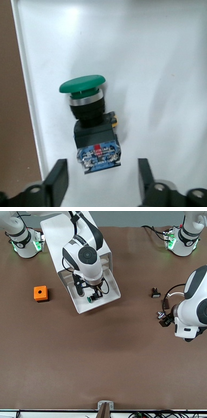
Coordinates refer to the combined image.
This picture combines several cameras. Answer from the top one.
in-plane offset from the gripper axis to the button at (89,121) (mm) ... left 17 / up 20
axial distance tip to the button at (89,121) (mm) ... 69
